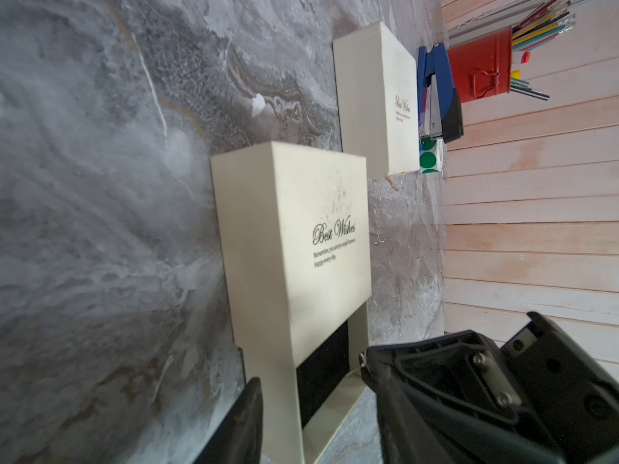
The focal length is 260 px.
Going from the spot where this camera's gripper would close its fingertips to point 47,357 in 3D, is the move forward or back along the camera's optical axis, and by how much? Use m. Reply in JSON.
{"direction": "back", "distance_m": 0.024}

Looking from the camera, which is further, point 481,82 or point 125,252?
point 481,82

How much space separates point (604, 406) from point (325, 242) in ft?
0.44

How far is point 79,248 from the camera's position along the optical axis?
7.6cm

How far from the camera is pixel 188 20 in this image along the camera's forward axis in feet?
0.33

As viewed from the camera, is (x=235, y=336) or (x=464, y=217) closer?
(x=235, y=336)

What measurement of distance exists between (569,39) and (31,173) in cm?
86.9

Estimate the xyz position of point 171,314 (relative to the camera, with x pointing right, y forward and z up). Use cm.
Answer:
(-5.0, 9.6, -2.8)

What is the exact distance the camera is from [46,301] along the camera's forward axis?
7.0 cm

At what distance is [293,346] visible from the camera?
3.78 inches

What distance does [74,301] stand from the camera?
0.245 ft

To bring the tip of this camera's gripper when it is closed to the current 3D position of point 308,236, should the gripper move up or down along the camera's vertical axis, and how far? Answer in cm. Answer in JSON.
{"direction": "up", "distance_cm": 5.0}

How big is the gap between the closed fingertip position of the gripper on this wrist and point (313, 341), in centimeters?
1.6

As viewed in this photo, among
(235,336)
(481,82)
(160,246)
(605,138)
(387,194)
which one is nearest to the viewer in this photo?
(160,246)

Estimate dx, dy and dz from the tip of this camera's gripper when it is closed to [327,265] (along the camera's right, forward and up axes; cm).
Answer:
(0.4, 1.9, 3.8)

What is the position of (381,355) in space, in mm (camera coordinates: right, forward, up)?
(36, 126, -57)

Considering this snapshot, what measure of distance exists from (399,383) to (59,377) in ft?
0.40

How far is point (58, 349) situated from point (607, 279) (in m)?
0.82

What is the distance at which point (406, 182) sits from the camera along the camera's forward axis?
0.33m

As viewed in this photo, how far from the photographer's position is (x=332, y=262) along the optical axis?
117mm

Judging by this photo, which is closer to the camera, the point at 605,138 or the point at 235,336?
the point at 235,336

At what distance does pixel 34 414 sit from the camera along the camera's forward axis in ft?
0.22

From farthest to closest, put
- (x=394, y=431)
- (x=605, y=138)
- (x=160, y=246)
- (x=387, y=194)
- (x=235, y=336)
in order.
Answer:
(x=605, y=138) > (x=387, y=194) > (x=235, y=336) > (x=160, y=246) > (x=394, y=431)

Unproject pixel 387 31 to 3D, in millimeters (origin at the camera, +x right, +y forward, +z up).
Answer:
(52, 173, 124)

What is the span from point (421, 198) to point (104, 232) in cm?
41.1

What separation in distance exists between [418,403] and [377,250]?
15.8 centimetres

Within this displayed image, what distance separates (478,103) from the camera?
64.0 cm
